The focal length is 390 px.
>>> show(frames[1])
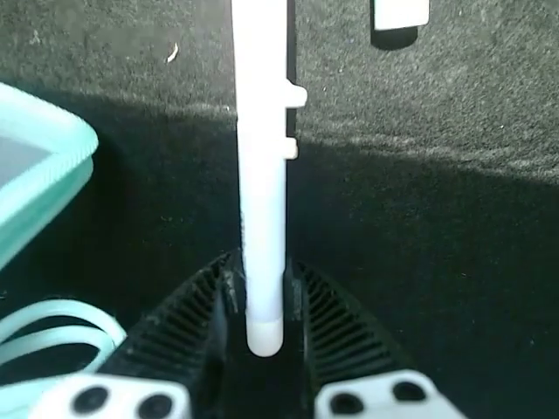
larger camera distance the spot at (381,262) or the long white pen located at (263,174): spot at (381,262)
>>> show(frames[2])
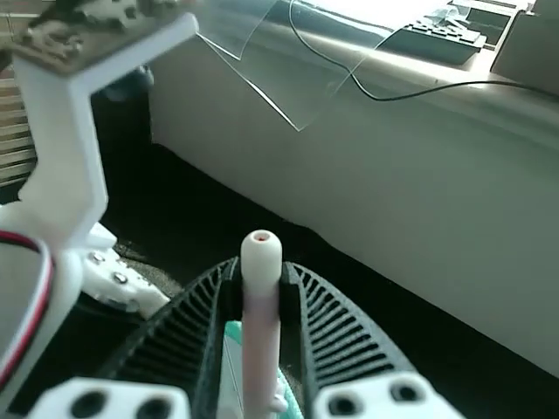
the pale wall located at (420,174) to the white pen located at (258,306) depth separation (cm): 27.4
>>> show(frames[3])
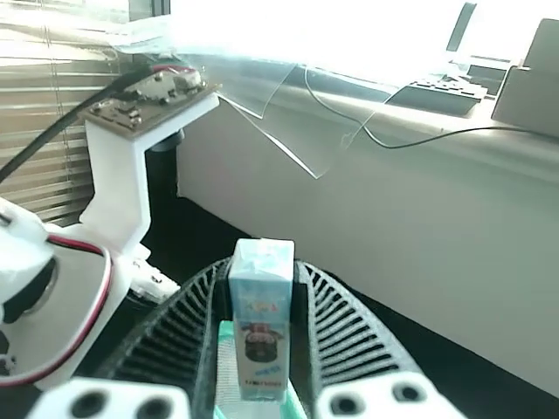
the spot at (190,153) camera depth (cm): 63.1
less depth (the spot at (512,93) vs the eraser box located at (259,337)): eraser box located at (259,337)
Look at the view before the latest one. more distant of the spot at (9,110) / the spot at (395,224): spot at (9,110)
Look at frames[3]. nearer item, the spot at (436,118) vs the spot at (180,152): spot at (436,118)
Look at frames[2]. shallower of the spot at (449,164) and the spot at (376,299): spot at (449,164)
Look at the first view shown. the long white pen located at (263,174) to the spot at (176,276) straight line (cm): 11.9
